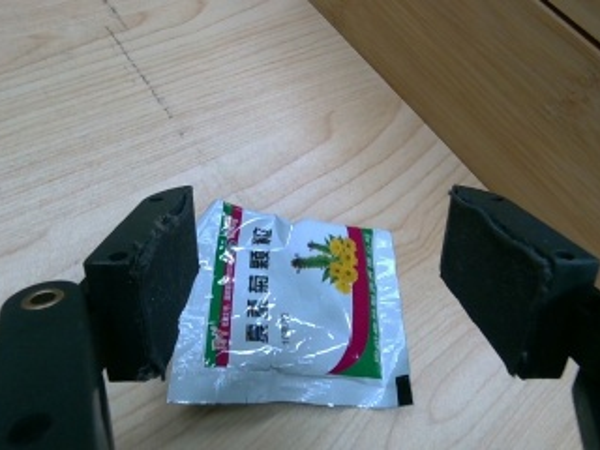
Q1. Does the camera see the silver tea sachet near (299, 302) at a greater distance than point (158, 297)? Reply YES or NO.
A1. YES

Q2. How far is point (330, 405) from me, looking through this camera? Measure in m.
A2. 0.135 meters

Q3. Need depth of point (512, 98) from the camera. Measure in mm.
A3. 173 millimeters

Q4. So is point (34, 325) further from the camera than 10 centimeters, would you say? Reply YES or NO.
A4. NO

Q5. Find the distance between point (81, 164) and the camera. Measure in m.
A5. 0.157 meters

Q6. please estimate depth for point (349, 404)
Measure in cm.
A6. 13.7 centimeters

